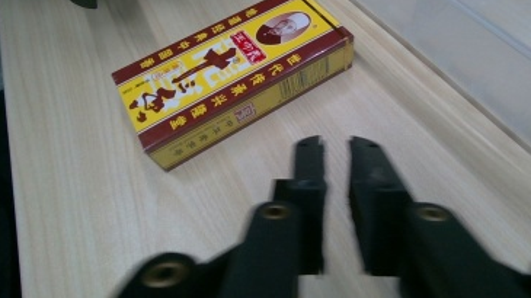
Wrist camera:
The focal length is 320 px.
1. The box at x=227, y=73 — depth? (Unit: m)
~0.163 m
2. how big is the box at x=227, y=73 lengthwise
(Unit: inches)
~4.6 in
